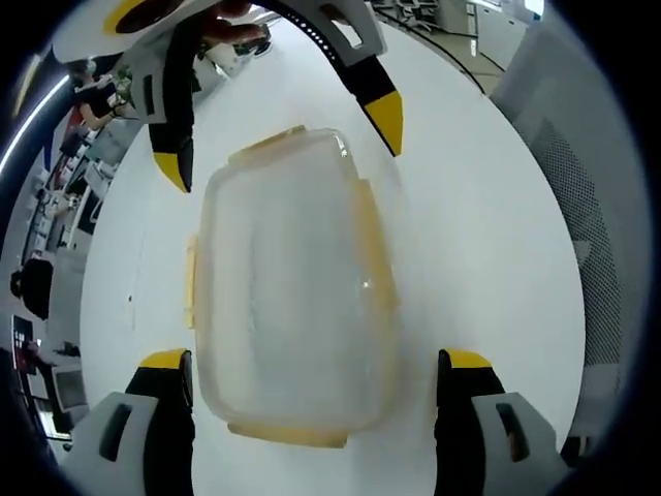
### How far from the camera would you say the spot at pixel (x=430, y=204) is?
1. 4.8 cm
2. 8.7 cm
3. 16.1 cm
3

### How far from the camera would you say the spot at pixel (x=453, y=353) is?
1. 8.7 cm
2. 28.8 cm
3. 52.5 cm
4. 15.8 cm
1

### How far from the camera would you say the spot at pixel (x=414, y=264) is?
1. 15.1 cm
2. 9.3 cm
1

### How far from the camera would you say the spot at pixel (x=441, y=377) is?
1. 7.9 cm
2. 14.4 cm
1

